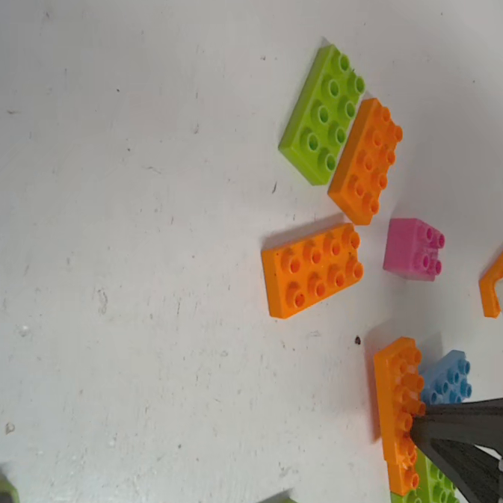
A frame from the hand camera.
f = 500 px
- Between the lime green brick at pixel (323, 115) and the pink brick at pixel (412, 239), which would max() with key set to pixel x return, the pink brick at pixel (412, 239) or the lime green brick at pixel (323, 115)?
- The pink brick.
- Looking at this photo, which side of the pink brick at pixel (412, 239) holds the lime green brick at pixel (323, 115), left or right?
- Left.
